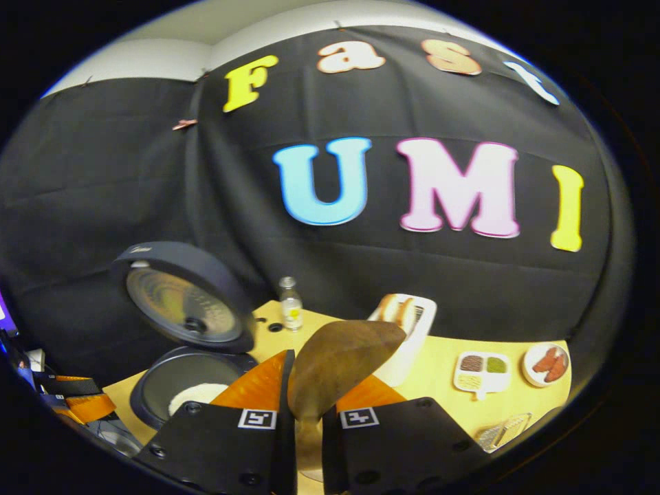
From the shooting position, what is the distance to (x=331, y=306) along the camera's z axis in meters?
0.780

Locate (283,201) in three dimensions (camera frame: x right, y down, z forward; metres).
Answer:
(-0.155, -0.179, 0.720)

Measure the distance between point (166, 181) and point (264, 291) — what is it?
70.7cm

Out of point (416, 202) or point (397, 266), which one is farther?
point (397, 266)

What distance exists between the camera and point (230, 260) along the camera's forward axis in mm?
797

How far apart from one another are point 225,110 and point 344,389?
3.255 ft

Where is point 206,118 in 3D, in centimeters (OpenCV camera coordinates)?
(-50.0, -63.4, 67.0)

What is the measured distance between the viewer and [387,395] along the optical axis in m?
0.078

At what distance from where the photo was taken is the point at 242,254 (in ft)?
2.579

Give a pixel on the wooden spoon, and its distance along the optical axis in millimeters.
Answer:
[338, 357], 70 millimeters

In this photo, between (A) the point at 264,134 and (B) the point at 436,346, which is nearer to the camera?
(B) the point at 436,346

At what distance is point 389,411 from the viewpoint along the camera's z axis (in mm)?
62

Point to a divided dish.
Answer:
(481,370)

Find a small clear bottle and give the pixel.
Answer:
(291,304)

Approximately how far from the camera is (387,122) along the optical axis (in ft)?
1.779

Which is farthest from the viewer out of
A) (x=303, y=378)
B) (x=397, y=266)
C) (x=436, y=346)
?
(x=397, y=266)

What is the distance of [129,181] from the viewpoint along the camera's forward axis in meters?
0.724

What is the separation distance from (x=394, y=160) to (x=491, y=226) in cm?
36.5

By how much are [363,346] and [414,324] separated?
0.393 metres

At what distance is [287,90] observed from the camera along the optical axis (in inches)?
23.21
